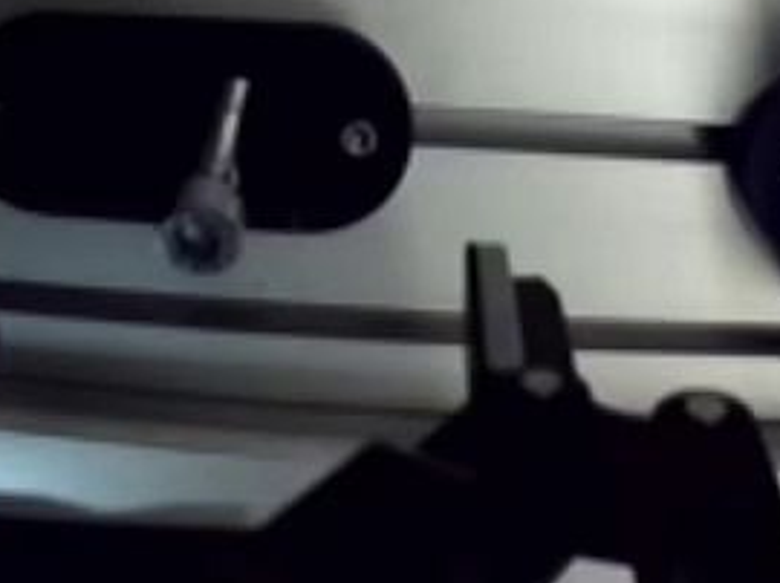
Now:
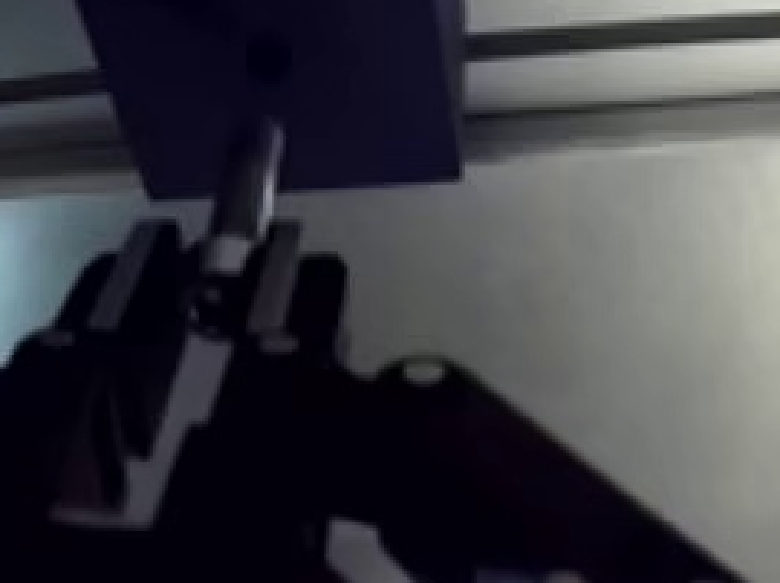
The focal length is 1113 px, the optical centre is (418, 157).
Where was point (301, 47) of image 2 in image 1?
out of view
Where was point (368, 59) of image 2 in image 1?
out of view
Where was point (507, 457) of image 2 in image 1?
on the gripper
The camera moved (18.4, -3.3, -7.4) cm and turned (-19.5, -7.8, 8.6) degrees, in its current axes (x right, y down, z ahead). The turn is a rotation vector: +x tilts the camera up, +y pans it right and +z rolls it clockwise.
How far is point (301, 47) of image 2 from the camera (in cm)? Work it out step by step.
Same point in image 1: out of view, so can't triangulate
Depth by eye ~ 22.7 cm
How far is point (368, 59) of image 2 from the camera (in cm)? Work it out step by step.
Same point in image 1: out of view, so can't triangulate
Depth by eye ~ 22.8 cm
